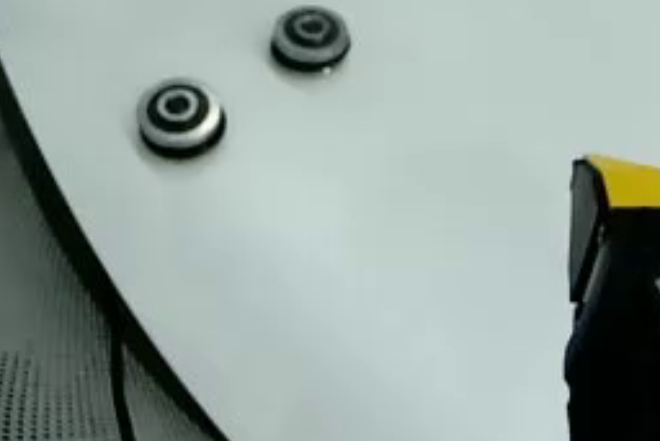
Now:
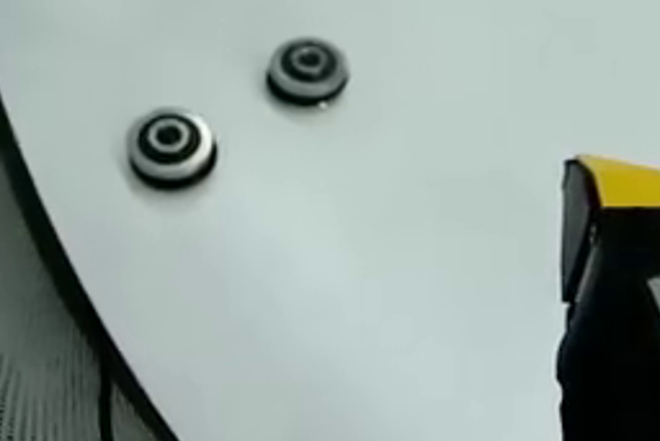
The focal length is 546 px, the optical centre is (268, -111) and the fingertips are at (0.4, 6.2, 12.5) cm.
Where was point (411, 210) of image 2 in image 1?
[417, 173]
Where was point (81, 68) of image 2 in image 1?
[86, 45]
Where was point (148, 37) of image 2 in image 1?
[151, 12]
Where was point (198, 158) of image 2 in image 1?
[206, 126]
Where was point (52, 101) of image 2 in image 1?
[59, 78]
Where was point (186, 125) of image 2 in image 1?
[195, 94]
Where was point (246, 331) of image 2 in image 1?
[261, 297]
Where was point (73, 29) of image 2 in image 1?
[76, 9]
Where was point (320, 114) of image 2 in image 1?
[324, 81]
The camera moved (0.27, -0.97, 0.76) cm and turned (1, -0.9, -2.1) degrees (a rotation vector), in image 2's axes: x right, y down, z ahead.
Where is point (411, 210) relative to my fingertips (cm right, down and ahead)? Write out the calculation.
Same point in image 1: (417, 173)
Lens distortion: too large to triangulate
Depth by eye: about 22.4 cm
Right of the camera: about 6.9 cm
Down from the camera: about 15.4 cm
Offset = (right, down, depth) - fingertips = (6.9, 15.4, 22.4) - (0.4, 6.2, 12.5) = (6.5, 9.2, 9.9) cm
Would closing now pinch that exact spot? no
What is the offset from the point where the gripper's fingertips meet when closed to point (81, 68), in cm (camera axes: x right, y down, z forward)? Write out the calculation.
Same point in image 1: (86, 45)
Lens distortion: too large to triangulate
Depth by eye: about 29.8 cm
Right of the camera: about -11.1 cm
Down from the camera: about 10.6 cm
Offset = (right, down, depth) - fingertips = (-11.1, 10.6, 29.8) - (0.4, 6.2, 12.5) = (-11.5, 4.4, 17.3) cm
Would closing now pinch that exact spot? no
